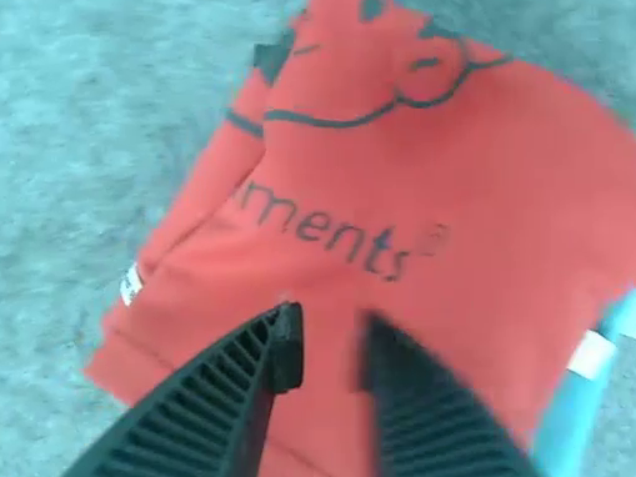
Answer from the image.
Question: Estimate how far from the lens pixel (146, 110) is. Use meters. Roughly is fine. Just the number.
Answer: 0.25

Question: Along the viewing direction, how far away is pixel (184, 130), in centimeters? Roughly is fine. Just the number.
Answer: 25

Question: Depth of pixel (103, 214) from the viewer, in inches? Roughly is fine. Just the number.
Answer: 10

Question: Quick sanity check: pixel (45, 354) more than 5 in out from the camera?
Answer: Yes

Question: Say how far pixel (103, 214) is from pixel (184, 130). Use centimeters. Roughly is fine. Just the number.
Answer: 5

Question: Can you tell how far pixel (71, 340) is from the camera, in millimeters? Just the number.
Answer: 257

